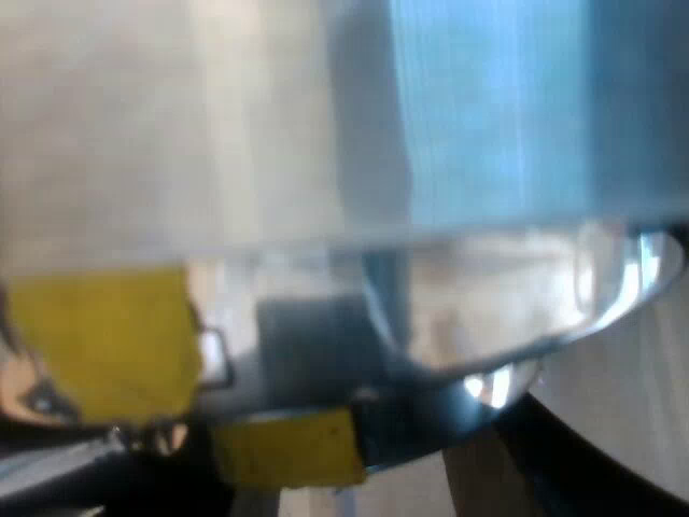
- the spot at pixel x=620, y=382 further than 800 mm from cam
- no
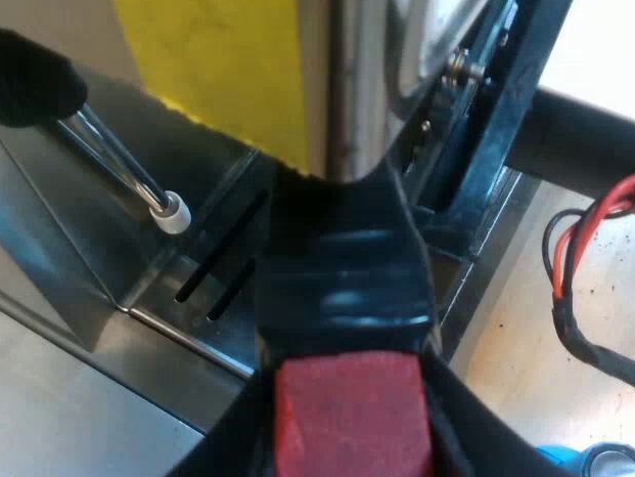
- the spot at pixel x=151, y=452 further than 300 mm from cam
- no
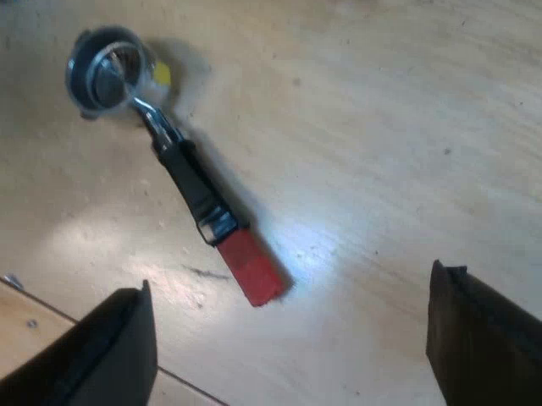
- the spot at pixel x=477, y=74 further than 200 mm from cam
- yes
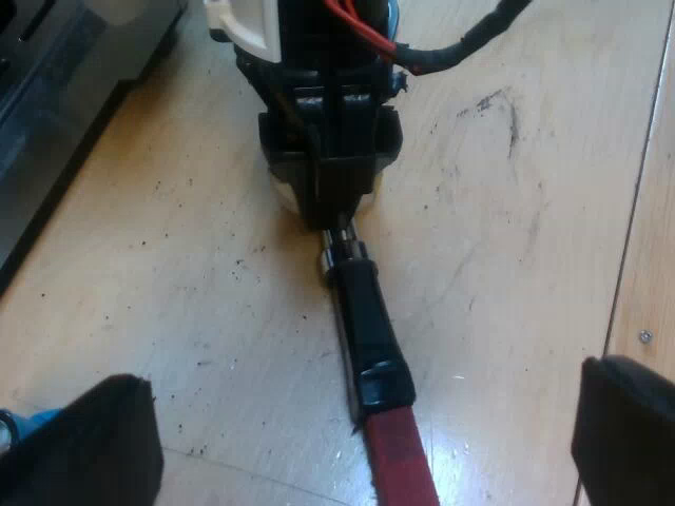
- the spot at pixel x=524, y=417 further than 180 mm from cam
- yes
